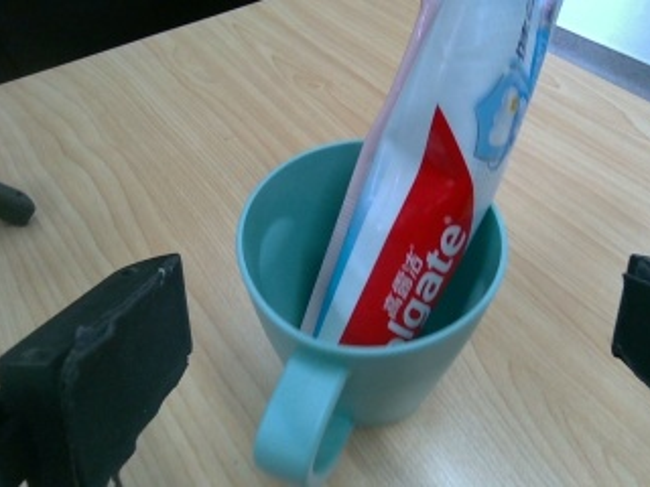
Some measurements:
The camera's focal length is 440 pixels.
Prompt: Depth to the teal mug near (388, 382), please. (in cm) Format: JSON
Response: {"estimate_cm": 13}

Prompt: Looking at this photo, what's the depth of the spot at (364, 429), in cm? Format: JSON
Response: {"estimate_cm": 20}

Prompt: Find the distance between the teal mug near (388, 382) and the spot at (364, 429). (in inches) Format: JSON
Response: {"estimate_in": 3}

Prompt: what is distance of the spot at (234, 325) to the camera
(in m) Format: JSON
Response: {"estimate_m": 0.23}

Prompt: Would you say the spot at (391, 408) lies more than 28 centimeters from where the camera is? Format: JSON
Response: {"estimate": false}

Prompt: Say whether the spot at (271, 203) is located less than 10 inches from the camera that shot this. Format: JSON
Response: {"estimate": true}

